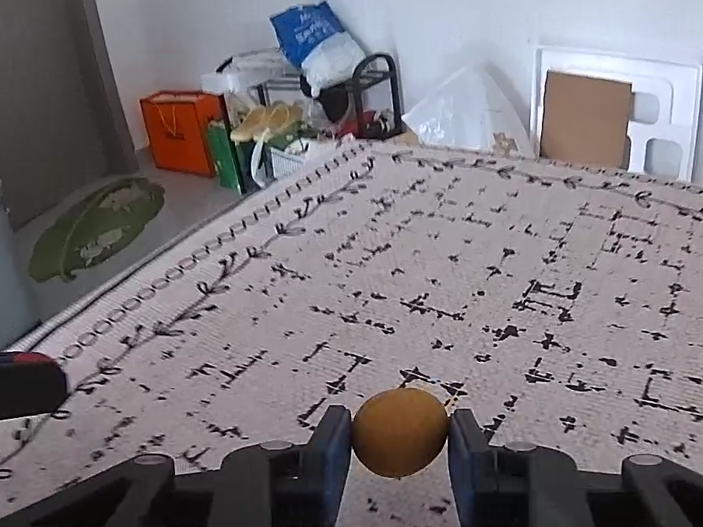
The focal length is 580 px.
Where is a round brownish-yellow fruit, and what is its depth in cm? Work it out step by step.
Pixel: (397, 426)
Edges: (400, 388), (400, 478)
Size in pixels = 478 - 388 = 90 px
True size: about 2.1 cm
Distance = focal length * true size / size in pixels = 580 * 2.1 / 90 = 13.5 cm
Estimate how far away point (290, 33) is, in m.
1.649
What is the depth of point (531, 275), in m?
0.279
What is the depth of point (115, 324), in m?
0.281
